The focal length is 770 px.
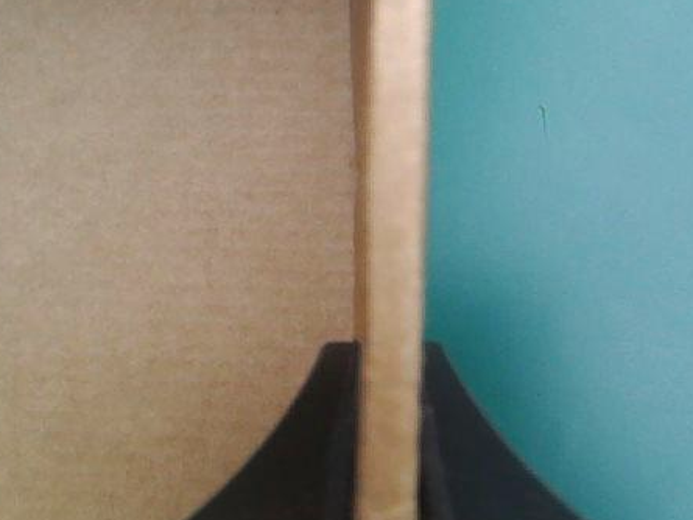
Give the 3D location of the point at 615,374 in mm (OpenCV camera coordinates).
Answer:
(110, 47, 318)

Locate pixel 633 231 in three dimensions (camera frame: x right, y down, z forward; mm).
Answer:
(124, -12, 330)

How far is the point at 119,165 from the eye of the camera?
17.3 cm

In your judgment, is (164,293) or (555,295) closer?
(164,293)

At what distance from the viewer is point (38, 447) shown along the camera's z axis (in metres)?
0.177

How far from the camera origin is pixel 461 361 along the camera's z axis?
13.24 inches

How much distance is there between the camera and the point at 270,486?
0.080 metres

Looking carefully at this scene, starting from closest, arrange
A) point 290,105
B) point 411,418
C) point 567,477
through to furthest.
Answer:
point 411,418, point 290,105, point 567,477

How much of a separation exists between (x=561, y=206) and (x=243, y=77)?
0.211 m

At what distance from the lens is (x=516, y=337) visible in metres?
0.333

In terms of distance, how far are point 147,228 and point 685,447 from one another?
0.768 feet

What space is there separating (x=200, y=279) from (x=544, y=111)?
23.4 centimetres

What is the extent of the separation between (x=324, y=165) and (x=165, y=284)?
44 mm

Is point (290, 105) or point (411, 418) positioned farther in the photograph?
point (290, 105)

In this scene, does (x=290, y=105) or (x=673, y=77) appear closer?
(x=290, y=105)

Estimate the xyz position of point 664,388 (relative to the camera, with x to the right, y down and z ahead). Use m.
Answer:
(0.128, 0.051, 0.312)

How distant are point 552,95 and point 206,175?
0.233 m

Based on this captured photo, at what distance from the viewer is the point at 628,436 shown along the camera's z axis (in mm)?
311

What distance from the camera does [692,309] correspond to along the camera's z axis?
31.7 cm

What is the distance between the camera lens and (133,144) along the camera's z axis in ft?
0.565

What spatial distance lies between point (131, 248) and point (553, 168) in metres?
0.228

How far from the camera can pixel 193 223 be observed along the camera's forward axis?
0.172 metres

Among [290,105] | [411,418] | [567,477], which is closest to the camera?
[411,418]
